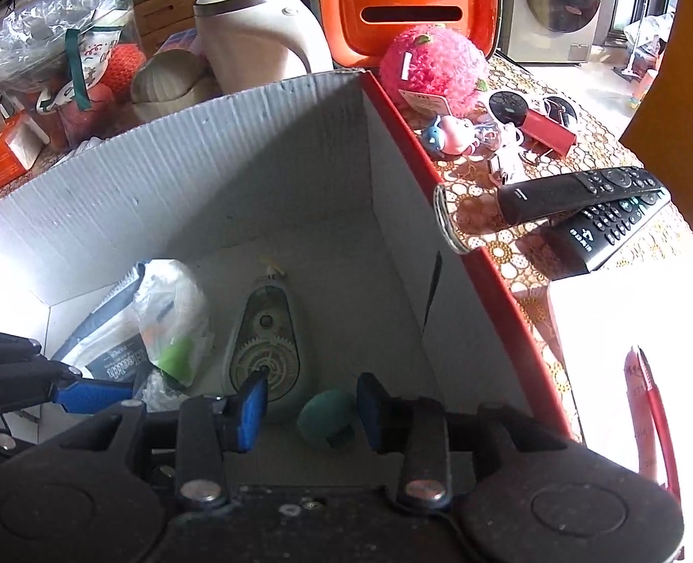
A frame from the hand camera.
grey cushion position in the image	grey cushion not visible
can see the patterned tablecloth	true
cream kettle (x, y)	256,36
